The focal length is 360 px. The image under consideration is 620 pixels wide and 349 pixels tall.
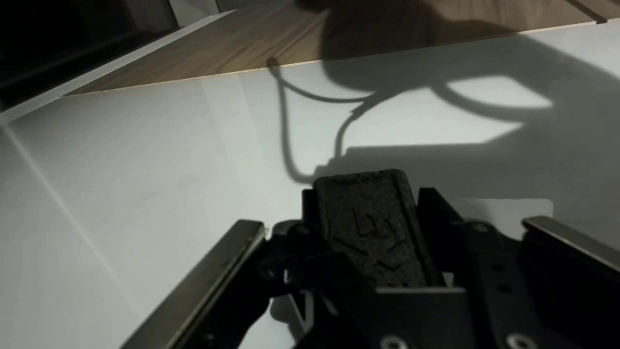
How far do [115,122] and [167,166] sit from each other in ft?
0.776

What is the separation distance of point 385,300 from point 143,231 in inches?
9.14

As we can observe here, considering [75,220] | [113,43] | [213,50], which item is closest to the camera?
[75,220]

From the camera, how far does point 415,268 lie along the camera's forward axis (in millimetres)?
128

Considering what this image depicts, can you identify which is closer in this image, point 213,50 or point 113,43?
point 213,50

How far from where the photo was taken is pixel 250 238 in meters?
0.114

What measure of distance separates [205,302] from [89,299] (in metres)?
0.182

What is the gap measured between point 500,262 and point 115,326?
0.199 m

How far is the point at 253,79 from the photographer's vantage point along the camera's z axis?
1.752 feet

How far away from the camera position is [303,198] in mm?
152

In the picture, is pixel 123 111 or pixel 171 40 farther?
pixel 171 40

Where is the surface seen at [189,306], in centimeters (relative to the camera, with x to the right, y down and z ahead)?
(-2.9, 3.2, 8.6)

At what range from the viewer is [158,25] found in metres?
1.516

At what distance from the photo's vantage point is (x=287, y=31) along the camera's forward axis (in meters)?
0.785

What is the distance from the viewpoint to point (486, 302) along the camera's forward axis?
0.267ft

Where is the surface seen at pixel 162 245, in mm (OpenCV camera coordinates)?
(-103, 50, 249)

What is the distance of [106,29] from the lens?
57.46 inches

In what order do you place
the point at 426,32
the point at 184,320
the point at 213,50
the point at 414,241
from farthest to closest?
the point at 213,50
the point at 426,32
the point at 414,241
the point at 184,320

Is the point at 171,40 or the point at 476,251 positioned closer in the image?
the point at 476,251

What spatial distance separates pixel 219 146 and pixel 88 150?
21.2 centimetres

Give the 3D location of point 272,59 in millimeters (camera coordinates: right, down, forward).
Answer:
(-62, -196, 607)

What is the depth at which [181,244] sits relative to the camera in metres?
0.244

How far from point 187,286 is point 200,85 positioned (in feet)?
1.742
